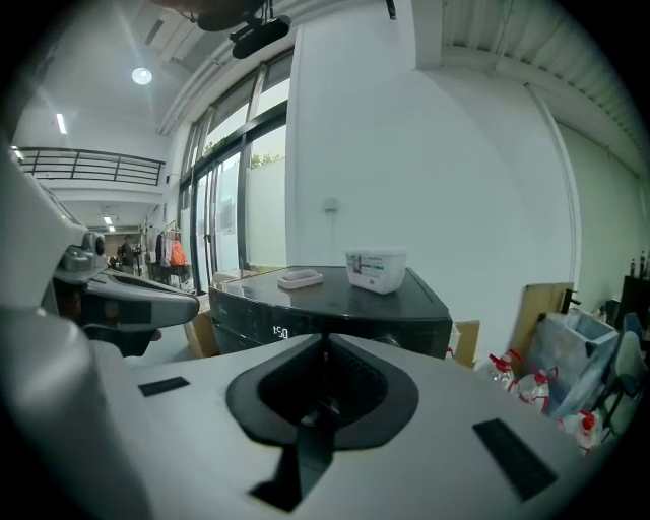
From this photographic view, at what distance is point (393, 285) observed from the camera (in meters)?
0.30

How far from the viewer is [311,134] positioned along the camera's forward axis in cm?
105.6

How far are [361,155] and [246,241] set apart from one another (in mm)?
1701

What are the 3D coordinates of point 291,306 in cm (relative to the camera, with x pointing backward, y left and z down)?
(-26.4, 5.7, 8.7)

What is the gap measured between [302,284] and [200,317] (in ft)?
3.78

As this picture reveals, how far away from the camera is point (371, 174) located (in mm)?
907

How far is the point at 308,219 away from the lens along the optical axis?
1.13 m

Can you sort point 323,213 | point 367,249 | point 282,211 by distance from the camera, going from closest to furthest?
point 367,249
point 323,213
point 282,211

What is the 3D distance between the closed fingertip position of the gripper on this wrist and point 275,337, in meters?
0.21

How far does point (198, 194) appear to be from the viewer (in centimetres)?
251.4

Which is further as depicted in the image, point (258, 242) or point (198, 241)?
point (198, 241)

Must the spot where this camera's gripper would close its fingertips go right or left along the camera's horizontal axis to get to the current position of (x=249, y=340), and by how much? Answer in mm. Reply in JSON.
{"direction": "left", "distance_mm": 166}

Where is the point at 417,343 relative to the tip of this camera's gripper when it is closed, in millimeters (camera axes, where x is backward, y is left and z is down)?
(-78, -143, 71)

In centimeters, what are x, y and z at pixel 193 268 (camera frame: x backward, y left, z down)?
(-262.3, 270.3, 22.7)

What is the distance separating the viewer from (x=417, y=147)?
0.76 meters

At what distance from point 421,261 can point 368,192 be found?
547 millimetres

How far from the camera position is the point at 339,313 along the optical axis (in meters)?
0.23

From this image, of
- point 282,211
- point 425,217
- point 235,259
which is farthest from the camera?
point 235,259

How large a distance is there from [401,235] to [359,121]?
0.89 m

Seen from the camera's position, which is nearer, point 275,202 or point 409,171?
point 409,171

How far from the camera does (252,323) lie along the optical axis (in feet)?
0.98

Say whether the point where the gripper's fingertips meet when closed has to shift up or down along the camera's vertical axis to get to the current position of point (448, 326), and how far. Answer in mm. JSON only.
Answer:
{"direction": "down", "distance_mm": 45}

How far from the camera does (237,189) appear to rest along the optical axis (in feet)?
6.17

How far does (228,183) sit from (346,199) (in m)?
2.12

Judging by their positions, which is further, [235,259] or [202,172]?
[202,172]

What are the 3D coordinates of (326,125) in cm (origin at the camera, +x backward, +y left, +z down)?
(-99.5, -2.1, -104.8)

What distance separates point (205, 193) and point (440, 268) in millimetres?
3519
